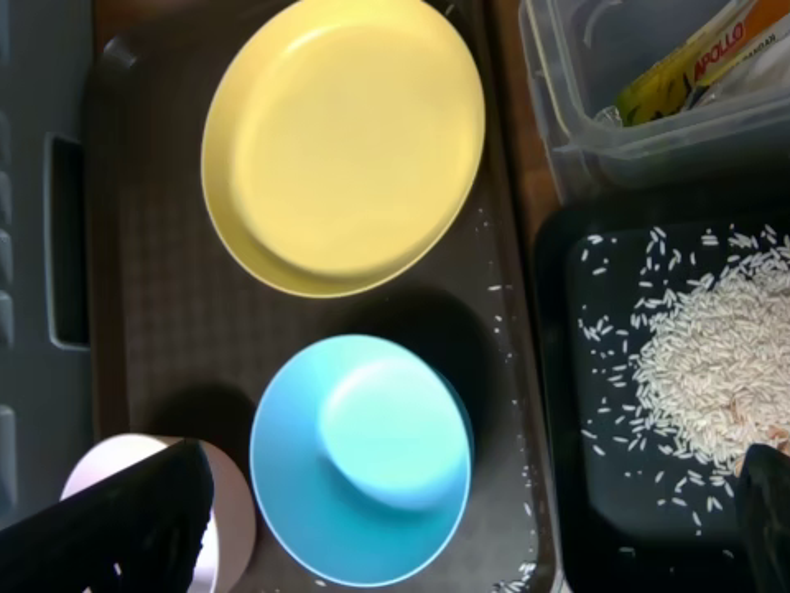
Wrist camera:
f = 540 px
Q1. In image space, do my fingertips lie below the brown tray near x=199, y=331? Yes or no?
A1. Yes.

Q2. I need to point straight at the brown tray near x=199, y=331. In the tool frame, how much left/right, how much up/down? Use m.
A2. The alignment correction needed for the brown tray near x=199, y=331 in the tool frame is 0.176 meters to the left and 0.095 meters down.

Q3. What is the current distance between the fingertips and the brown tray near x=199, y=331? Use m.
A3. I estimate 0.306 meters.

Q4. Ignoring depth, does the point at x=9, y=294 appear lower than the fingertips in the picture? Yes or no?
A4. No.

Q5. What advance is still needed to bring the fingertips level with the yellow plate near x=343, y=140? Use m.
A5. About 0.262 meters, forward only.

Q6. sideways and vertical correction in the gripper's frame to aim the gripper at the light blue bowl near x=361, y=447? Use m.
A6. It's 0.062 meters to the left and 0.134 meters down in the gripper's frame.

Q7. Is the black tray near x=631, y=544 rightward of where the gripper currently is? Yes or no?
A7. Yes

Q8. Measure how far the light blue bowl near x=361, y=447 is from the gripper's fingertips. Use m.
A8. Around 0.223 meters to the light blue bowl.

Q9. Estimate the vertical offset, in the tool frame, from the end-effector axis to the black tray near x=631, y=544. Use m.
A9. The up/down move of the end effector in its own frame that lines it up with the black tray near x=631, y=544 is 0.149 meters down.

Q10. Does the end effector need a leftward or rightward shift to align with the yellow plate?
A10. Pretty sure it's left.

